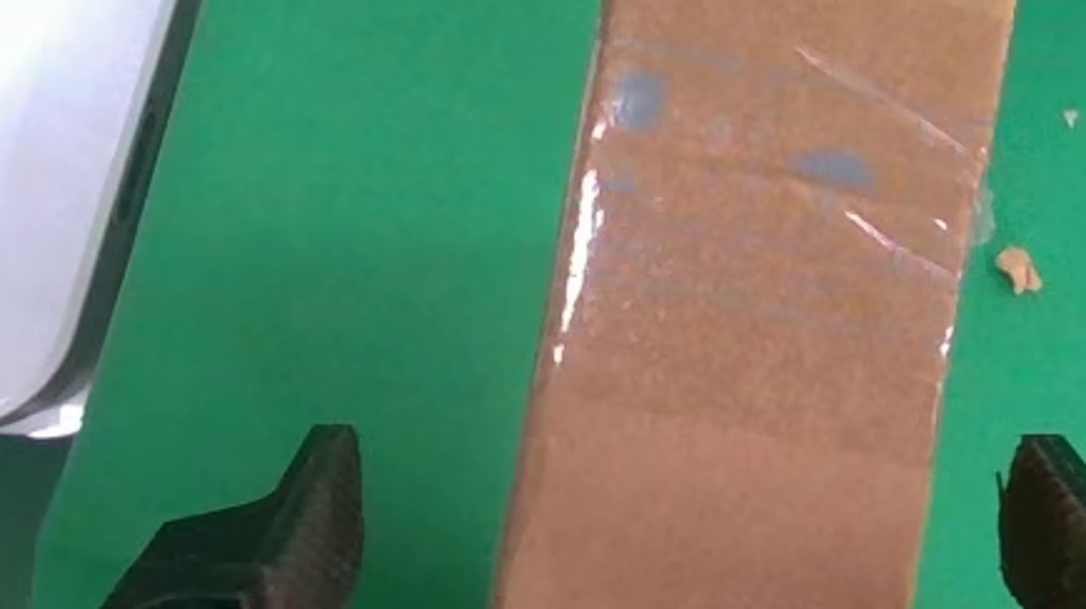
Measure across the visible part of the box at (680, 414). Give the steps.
True size ≈ 5.1 cm
Edge pixels: (533, 390), (934, 458)
Size in pixels = √((934 − 533)² + (458 − 390)²) = 407 px
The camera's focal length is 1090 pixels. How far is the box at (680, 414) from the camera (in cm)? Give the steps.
Depth = focal length × true size ÷ size in pixels = 1090 × 5.1 ÷ 407 = 13.7 cm
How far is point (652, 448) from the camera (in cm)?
13.7
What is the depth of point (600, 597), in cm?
13.7
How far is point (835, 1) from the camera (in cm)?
13.7
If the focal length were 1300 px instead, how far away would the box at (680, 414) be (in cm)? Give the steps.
Depth = focal length × true size ÷ size in pixels = 1300 × 5.1 ÷ 407 = 16.3 cm
